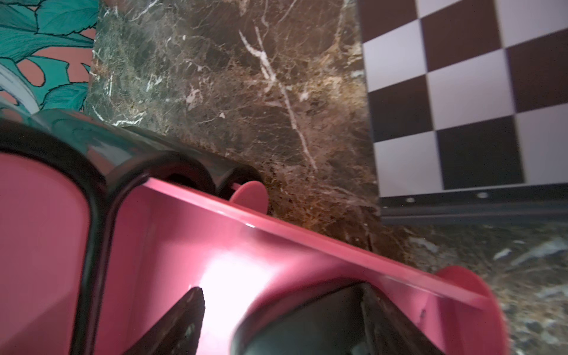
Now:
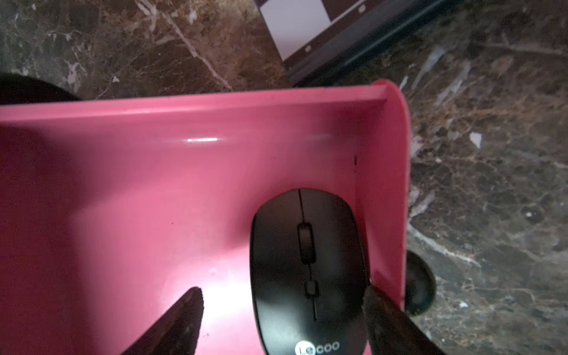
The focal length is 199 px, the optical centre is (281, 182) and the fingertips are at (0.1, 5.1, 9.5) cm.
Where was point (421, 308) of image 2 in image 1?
out of view
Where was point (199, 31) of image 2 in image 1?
[305, 110]
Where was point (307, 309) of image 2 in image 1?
out of view
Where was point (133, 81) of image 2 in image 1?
[235, 123]
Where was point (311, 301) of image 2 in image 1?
out of view
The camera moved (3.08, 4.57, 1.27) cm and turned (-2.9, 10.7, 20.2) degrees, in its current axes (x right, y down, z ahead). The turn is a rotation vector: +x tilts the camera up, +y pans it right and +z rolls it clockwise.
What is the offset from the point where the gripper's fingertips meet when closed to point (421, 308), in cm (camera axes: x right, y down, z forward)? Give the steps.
Match in image 1: out of view, so can't triangulate
Depth by eye ≈ 9.3 cm
Right of the camera ≈ 6.6 cm
Down from the camera ≈ 5.5 cm
Offset = (right, down, depth) − fingertips = (6.6, 5.5, 9.3) − (0.1, 5.1, 9.5) = (6.5, 0.4, -0.2) cm
If I closed now, would that point be between the fingertips? no
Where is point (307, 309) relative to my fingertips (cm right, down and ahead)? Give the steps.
Match in image 1: out of view, so can't triangulate
Depth by eye ≈ 9.3 cm
Right of the camera ≈ 1.2 cm
Down from the camera ≈ 5.5 cm
Offset = (right, down, depth) − fingertips = (1.2, 5.5, 9.3) − (0.1, 5.1, 9.5) = (1.1, 0.4, -0.2) cm
If I closed now, would that point be between the fingertips? yes
